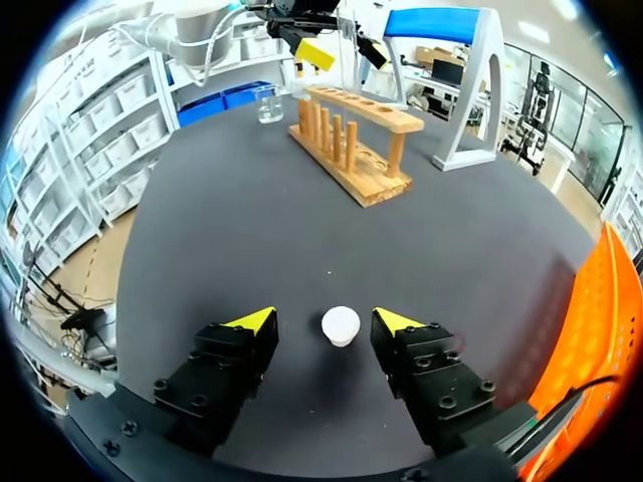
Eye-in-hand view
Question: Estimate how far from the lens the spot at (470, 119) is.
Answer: I'd estimate 254.6 cm.

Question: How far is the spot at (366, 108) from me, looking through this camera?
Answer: I'd say 18.7 cm.

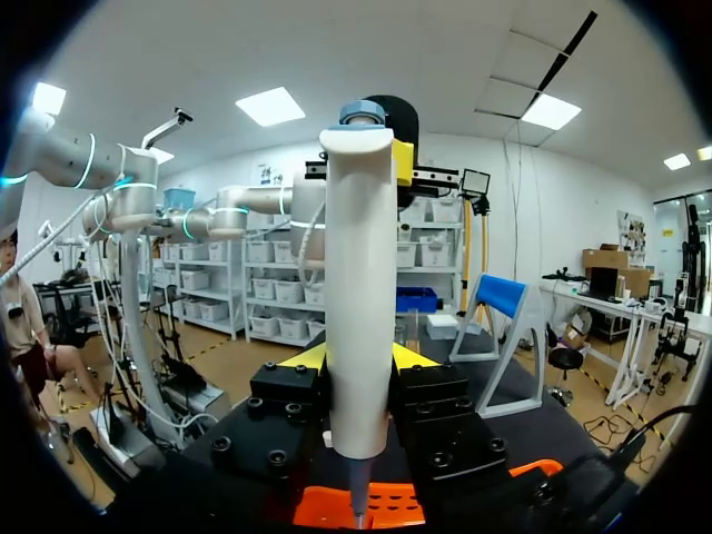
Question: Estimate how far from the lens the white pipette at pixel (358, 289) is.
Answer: I'd estimate 8.1 cm.

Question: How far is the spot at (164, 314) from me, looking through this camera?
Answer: I'd say 293.8 cm.

